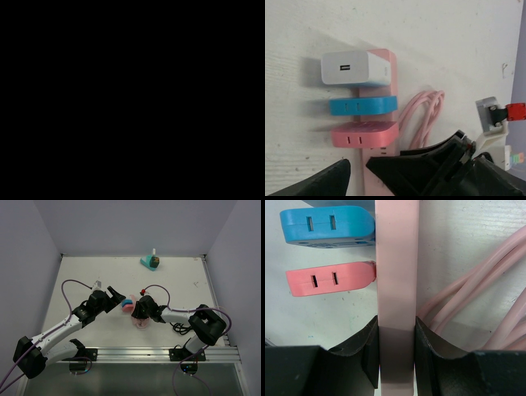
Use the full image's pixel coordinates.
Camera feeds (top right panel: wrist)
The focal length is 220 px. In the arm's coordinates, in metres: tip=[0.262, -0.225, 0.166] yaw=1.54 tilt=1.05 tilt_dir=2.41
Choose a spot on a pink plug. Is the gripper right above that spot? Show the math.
Pink plug: pixel (364, 135)
Going straight down, the gripper lands at: (312, 135)
Gap right in the image ≈ 0.022 m
Gap up in the image ≈ 0.005 m
Image right, in the arm's axes = (cos(yaw), sin(yaw)) = (cos(1.54), sin(1.54)) = (0.031, 1.000)
Image up, in the arm's axes = (-sin(yaw), cos(yaw)) = (-1.000, 0.031)
Move = gap right * image right + gap up * image up = 0.022 * (0.031, 1.000) + 0.005 * (-1.000, 0.031) = (-0.004, 0.022) m
Goal = tip + move = (0.262, -0.225) + (-0.004, 0.022) = (0.258, -0.203) m
Distance to move = sqrt((-0.004)^2 + 0.022^2) = 0.022 m
Lined up (within 0.02 m)? 0.022 >= 0.02, so no
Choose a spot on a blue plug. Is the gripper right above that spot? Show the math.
Blue plug: pixel (361, 105)
Going straight down, the gripper lands at: (312, 135)
Gap right in the image ≈ 0.018 m
Gap up in the image ≈ 0.035 m
Image right, in the arm's axes = (cos(yaw), sin(yaw)) = (cos(1.54), sin(1.54)) = (0.031, 1.000)
Image up, in the arm's axes = (-sin(yaw), cos(yaw)) = (-1.000, 0.031)
Move = gap right * image right + gap up * image up = 0.018 * (0.031, 1.000) + 0.035 * (-1.000, 0.031) = (-0.034, 0.019) m
Goal = tip + move = (0.262, -0.225) + (-0.034, 0.019) = (0.228, -0.206) m
Distance to move = sqrt((-0.034)^2 + 0.019^2) = 0.039 m
Lined up (within 0.02 m)? 0.039 >= 0.02, so no
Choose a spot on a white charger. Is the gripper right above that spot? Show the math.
White charger: pixel (352, 68)
Going straight down, the gripper lands at: (312, 135)
Gap right in the image ≈ 0.016 m
Gap up in the image ≈ 0.071 m
Image right, in the arm's axes = (cos(yaw), sin(yaw)) = (cos(1.54), sin(1.54)) = (0.031, 1.000)
Image up, in the arm's axes = (-sin(yaw), cos(yaw)) = (-1.000, 0.031)
Move = gap right * image right + gap up * image up = 0.016 * (0.031, 1.000) + 0.071 * (-1.000, 0.031) = (-0.071, 0.018) m
Goal = tip + move = (0.262, -0.225) + (-0.071, 0.018) = (0.191, -0.207) m
Distance to move = sqrt((-0.071)^2 + 0.018^2) = 0.073 m
Lined up (within 0.02 m)? 0.073 >= 0.02, so no
